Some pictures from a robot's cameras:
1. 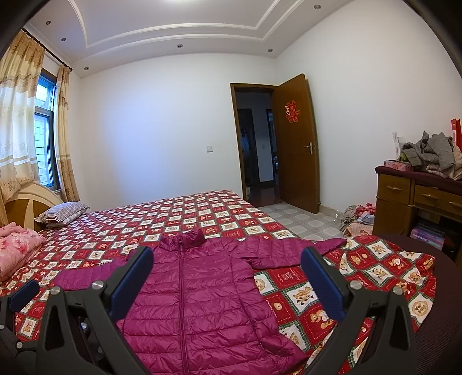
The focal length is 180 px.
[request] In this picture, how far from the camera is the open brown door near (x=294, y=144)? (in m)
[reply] 2.54 metres.
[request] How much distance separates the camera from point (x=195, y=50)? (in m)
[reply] 2.12 metres.
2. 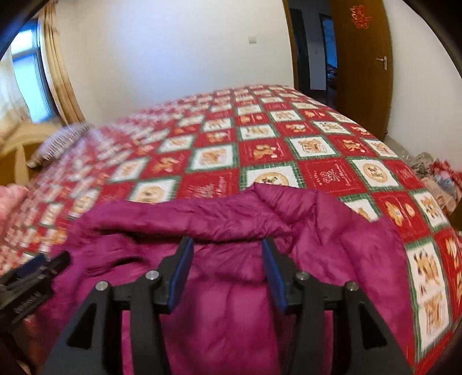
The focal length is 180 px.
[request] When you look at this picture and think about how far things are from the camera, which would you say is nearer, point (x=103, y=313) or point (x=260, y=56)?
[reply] Point (x=103, y=313).
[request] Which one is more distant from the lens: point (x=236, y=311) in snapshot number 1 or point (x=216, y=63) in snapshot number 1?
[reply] Point (x=216, y=63) in snapshot number 1.
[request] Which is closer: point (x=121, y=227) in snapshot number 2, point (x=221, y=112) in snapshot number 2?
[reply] Point (x=121, y=227) in snapshot number 2.
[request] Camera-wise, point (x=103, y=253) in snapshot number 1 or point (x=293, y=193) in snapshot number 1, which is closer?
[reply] Point (x=103, y=253) in snapshot number 1.
